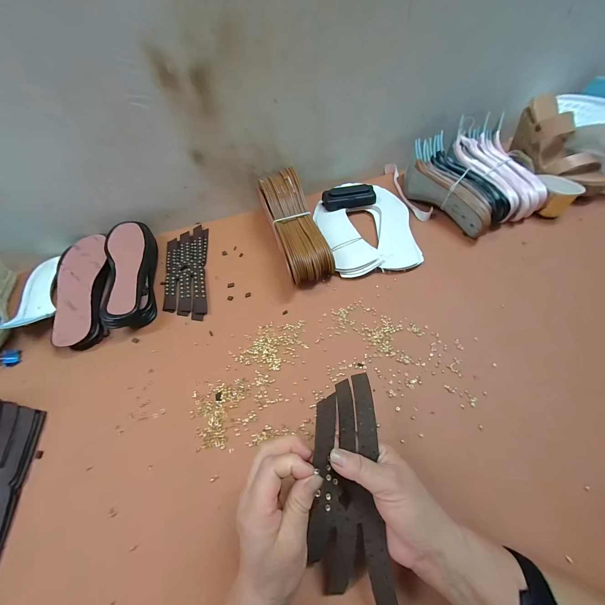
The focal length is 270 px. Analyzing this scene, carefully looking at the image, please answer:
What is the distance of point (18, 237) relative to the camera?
0.49 meters

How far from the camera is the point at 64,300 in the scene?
0.45m

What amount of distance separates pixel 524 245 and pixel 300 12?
1.713 ft

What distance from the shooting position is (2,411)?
363mm

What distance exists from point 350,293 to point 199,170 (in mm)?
365

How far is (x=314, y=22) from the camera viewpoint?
0.41 metres

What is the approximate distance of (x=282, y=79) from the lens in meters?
0.45

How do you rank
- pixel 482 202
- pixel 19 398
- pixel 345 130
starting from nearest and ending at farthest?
pixel 19 398
pixel 482 202
pixel 345 130

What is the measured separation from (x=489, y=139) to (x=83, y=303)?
32.00 inches

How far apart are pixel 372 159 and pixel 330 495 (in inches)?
24.94

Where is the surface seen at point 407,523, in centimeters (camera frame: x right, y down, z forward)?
(8.3, 17.6, 21.4)

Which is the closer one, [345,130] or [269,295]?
[269,295]

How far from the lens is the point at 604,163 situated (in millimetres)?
543

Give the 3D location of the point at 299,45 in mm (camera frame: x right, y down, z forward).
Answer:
(-5, -402, 421)

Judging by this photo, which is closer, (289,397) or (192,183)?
(289,397)

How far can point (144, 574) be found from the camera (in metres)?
0.27

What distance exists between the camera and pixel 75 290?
1.494 feet

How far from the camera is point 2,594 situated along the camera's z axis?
27.2cm

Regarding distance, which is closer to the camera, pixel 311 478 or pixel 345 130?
pixel 311 478

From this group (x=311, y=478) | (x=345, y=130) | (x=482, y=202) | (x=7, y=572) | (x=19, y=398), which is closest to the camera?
(x=311, y=478)

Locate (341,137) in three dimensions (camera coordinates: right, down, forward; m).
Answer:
(0.080, -0.336, 0.549)

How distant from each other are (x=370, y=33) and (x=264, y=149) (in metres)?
0.25

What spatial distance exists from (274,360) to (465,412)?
0.847ft
